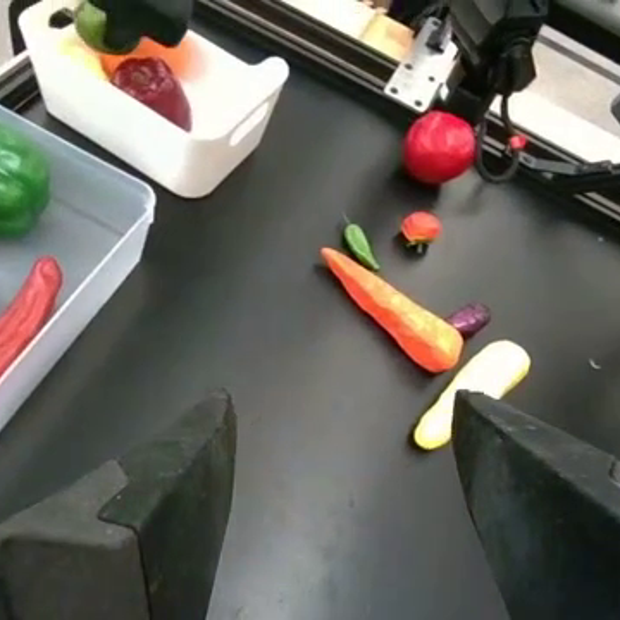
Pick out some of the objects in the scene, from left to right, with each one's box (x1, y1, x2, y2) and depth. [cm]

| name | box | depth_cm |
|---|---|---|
| white plastic basket | [19, 0, 289, 198] | 53.1 |
| red chili pepper | [112, 57, 191, 131] | 44.1 |
| orange carrot | [320, 248, 463, 372] | 44.3 |
| small green pepper | [343, 219, 381, 270] | 50.3 |
| red chili pepper | [401, 212, 443, 251] | 51.2 |
| yellow squash | [413, 341, 530, 451] | 44.2 |
| purple eggplant | [446, 303, 491, 339] | 48.0 |

